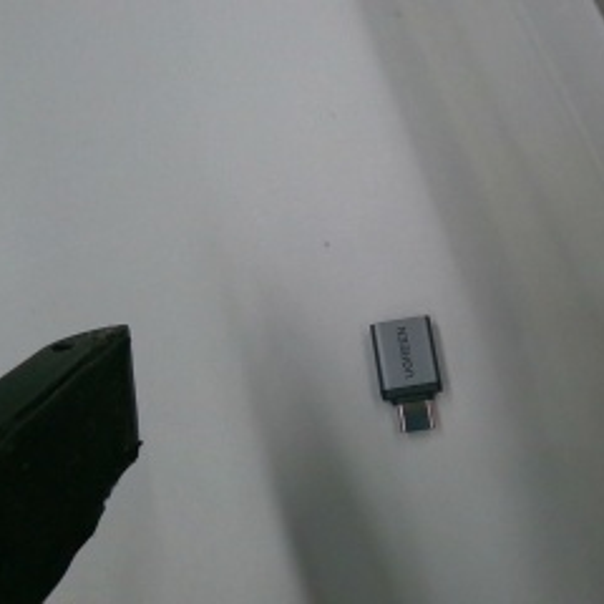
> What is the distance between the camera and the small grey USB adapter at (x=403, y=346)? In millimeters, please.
130mm
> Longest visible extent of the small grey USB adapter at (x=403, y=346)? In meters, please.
0.026m
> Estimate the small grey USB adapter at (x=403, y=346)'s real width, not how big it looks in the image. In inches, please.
0.5in
